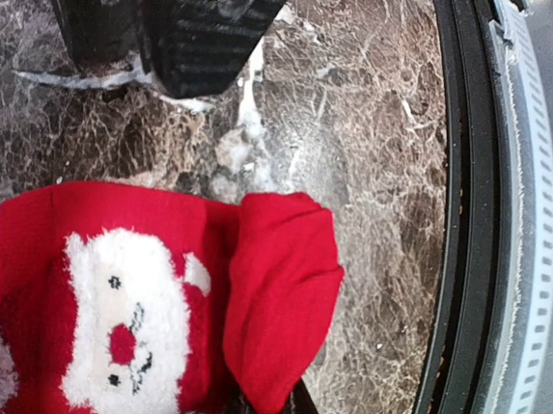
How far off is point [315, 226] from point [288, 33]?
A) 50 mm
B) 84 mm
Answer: B)
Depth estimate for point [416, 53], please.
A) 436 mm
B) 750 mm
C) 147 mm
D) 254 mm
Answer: C)
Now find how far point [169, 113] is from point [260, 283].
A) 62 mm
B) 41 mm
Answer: A)
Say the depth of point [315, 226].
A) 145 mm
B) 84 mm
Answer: B)
